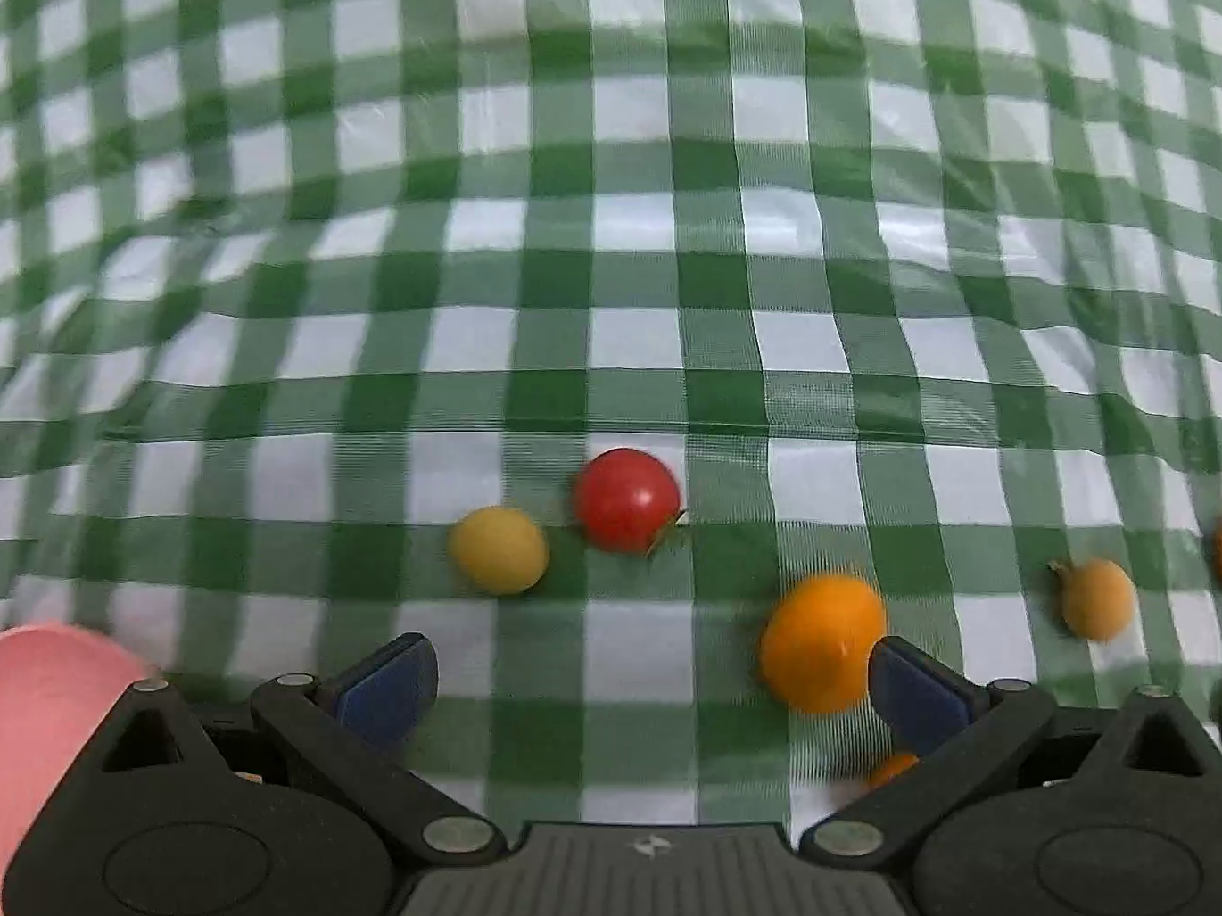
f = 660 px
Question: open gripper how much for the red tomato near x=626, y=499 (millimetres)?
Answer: 32 millimetres

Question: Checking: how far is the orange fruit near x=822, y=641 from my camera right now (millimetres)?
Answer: 172 millimetres

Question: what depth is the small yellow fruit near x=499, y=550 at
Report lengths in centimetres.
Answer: 19 centimetres

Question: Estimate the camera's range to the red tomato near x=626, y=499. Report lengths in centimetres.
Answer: 19 centimetres

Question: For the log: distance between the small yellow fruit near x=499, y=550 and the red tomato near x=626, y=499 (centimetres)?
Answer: 4 centimetres

